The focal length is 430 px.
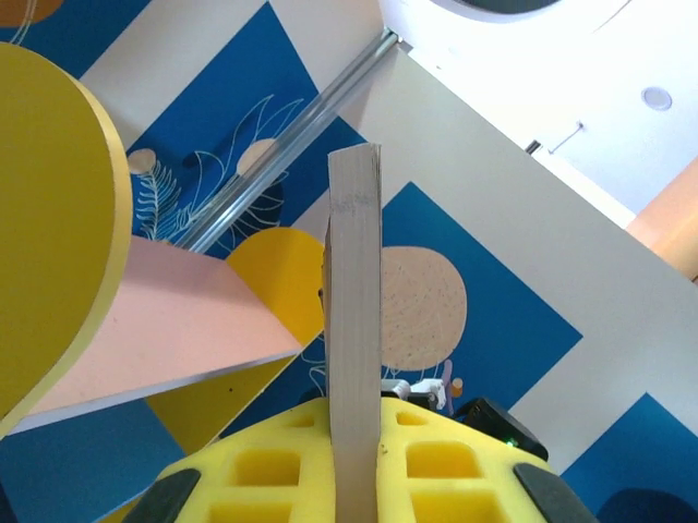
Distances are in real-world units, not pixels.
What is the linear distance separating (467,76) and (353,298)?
3.364m

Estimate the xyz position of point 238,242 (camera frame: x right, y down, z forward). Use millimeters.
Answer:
(-231, -38, 891)

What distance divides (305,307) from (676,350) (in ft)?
1.973

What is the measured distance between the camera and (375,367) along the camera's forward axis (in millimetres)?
75

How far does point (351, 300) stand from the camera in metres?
0.075

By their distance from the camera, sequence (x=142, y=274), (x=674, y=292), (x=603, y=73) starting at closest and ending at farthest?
(x=142, y=274) < (x=674, y=292) < (x=603, y=73)

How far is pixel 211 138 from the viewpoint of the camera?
0.732m

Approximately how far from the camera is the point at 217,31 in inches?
23.34

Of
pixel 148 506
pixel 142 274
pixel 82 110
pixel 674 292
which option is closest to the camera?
pixel 148 506

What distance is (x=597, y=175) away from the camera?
274.6 centimetres

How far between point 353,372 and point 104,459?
625 mm

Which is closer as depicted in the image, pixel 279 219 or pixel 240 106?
pixel 240 106

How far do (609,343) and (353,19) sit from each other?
72.1 centimetres

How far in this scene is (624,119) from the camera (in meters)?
2.191

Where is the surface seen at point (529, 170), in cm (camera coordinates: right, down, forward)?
(33.1, -16.6, 78.5)

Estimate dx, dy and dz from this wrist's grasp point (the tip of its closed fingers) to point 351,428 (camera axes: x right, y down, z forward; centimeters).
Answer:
(-0.1, -0.6, -2.0)

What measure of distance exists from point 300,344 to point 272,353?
5.27 inches

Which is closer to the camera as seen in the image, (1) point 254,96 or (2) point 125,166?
(2) point 125,166

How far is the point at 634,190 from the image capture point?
8.385 feet

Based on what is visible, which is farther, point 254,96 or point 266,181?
point 266,181

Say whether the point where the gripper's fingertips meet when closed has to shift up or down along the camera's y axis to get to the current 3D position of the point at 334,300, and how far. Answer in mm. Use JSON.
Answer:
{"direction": "up", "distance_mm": 28}

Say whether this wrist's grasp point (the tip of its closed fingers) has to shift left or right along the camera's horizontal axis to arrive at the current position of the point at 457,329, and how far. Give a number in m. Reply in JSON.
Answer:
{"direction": "right", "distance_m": 0.192}

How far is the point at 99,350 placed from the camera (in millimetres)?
286

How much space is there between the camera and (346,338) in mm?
75

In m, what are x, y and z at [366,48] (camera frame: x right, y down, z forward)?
(0.035, -0.425, 0.854)

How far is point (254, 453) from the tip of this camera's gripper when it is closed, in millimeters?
29

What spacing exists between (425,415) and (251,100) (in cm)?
74.4
